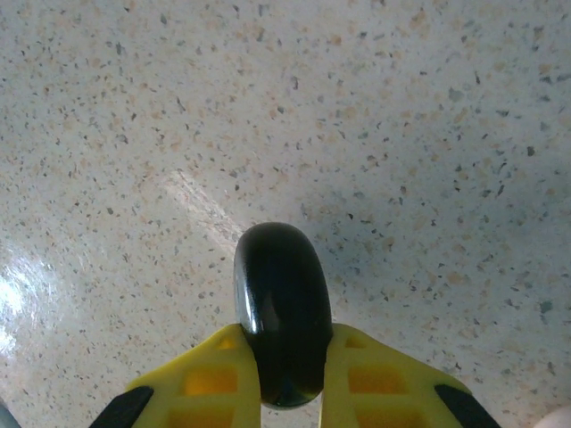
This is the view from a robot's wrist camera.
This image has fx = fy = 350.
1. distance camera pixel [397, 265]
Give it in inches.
~4.8in
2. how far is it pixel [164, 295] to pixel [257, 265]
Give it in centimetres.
~10.1cm
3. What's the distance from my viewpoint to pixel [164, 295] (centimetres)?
~16.7cm
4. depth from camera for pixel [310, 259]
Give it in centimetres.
~8.7cm
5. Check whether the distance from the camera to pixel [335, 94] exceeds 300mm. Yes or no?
No
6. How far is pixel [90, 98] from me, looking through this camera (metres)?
~0.162m
